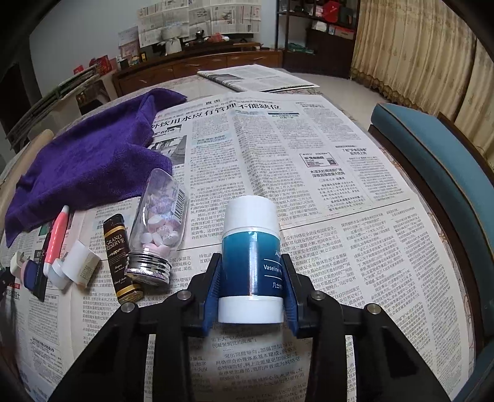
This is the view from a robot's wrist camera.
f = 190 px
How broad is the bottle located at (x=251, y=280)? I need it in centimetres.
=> In reality, the bottle located at (x=251, y=280) is 3.1 cm wide.
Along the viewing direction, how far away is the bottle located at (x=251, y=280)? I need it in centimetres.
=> Along the camera's viewing axis, the bottle located at (x=251, y=280) is 8.5 cm out.
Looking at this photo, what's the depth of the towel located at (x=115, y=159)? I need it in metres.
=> The towel located at (x=115, y=159) has a depth from the camera of 0.141 m.
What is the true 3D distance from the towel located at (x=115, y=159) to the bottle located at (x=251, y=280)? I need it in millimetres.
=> From the towel located at (x=115, y=159) to the bottle located at (x=251, y=280) it is 160 mm.
